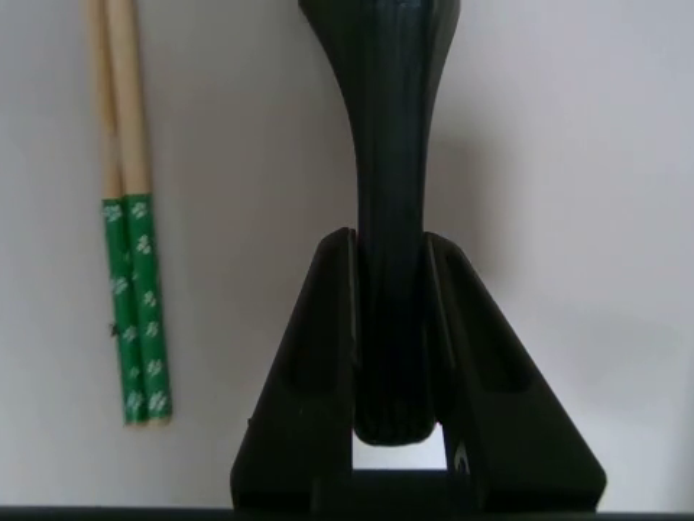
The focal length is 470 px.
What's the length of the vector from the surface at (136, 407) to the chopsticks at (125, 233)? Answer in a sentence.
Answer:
A straight line from the surface at (136, 407) to the chopsticks at (125, 233) would be 57 mm long.
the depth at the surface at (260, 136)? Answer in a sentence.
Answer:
The surface at (260, 136) lies at roughly 153 mm from the camera.
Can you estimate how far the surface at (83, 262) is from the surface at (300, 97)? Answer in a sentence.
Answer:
Going straight from the surface at (300, 97) to the surface at (83, 262) covers 90 mm.
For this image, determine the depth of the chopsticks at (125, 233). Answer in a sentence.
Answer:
The depth of the chopsticks at (125, 233) is 155 mm.
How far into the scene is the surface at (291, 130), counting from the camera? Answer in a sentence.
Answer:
The camera's distance to the surface at (291, 130) comes out to 153 mm.
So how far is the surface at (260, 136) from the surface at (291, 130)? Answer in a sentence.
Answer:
The surface at (260, 136) and the surface at (291, 130) are 10 mm apart.
